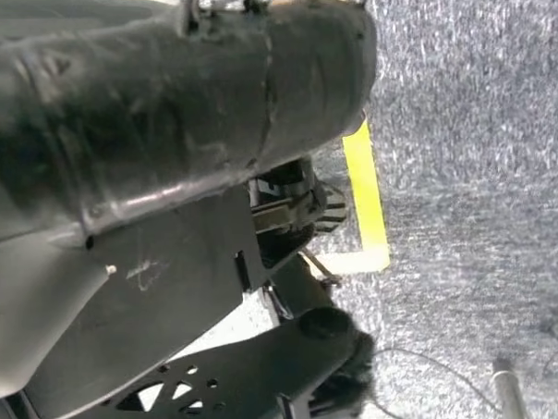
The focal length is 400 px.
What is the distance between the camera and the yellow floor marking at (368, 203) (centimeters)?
Approximately 32.6 centimeters.
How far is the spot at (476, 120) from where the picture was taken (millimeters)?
Approximately 284 millimeters.
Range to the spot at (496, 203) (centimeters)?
Approximately 30.3 centimeters.
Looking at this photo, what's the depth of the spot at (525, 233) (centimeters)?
Approximately 30.6 centimeters.
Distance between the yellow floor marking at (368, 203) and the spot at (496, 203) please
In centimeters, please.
Approximately 9.1 centimeters.
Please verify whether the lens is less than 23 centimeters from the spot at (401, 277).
No.
